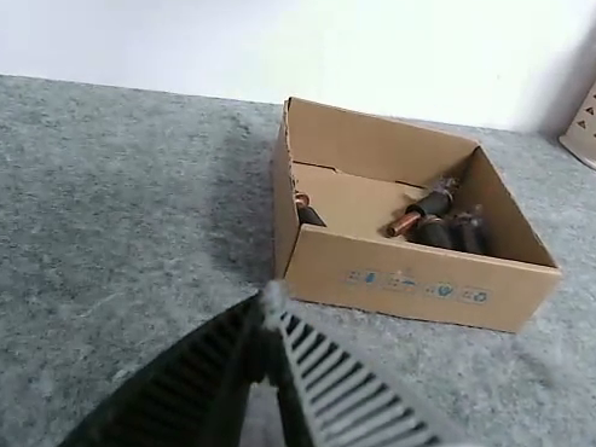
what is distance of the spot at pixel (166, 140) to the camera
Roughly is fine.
40cm

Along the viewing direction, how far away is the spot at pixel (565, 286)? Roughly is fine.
39cm

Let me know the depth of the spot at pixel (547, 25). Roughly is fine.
54cm

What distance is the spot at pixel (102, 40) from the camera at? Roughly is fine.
42cm

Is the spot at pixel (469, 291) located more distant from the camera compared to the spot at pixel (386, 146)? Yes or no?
No

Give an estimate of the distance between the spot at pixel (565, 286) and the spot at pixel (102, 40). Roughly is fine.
39cm

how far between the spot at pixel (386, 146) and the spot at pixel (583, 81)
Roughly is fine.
32cm

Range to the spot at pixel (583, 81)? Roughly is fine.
60cm

